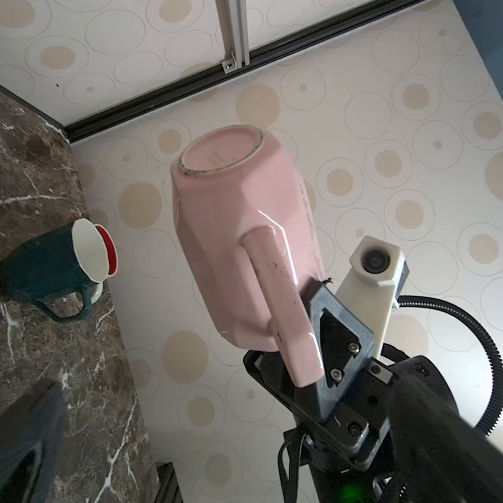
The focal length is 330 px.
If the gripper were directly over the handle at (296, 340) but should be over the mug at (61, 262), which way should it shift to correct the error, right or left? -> Left
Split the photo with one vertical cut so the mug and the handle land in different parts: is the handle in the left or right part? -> Right
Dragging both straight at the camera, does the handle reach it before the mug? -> Yes
